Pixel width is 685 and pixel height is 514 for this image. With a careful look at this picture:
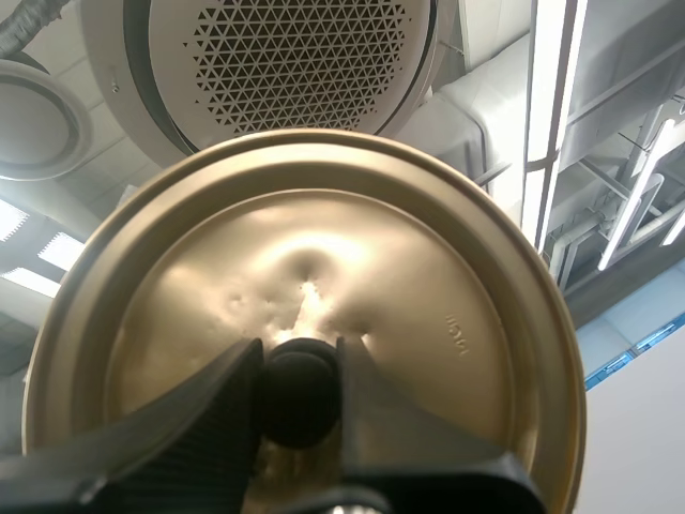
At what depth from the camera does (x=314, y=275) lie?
0.160 metres

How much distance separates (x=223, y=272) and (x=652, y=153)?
138.69 inches

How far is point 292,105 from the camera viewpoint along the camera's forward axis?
1.111m

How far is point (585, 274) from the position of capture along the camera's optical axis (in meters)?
4.906

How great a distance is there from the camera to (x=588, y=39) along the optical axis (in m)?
1.881

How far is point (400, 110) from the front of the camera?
134.8 centimetres

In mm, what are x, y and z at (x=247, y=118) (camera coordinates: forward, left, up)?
(1075, 266, 356)

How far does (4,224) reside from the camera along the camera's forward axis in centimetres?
101.1

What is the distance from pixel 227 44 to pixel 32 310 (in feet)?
7.346

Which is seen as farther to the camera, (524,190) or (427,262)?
(524,190)

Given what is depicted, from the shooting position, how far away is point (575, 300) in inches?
192.13

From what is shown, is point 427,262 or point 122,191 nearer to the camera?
point 427,262

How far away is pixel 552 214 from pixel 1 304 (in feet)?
13.529

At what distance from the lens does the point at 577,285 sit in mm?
4911

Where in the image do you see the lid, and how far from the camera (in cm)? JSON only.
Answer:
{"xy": [428, 269], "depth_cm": 16.2}

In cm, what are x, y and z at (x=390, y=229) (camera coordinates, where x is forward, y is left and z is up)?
(16.5, -1.6, 1.0)

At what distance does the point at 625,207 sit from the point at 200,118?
3685mm

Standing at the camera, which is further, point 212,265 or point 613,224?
point 613,224
